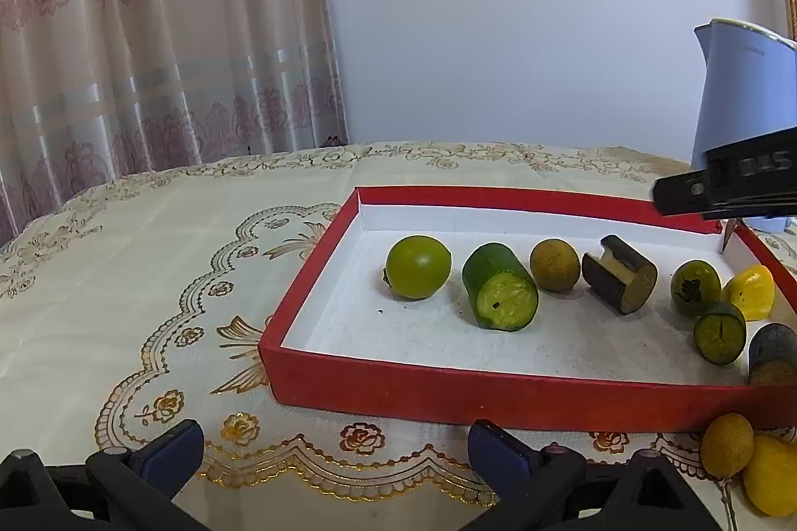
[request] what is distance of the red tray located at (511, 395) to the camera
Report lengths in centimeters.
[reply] 14.5 cm
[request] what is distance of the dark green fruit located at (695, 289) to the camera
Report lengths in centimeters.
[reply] 17.8 cm
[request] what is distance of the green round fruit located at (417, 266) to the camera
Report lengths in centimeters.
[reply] 22.0 cm
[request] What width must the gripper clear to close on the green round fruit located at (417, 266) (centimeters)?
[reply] 3.6 cm
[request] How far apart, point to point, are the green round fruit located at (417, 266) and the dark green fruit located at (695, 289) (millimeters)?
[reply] 166 mm
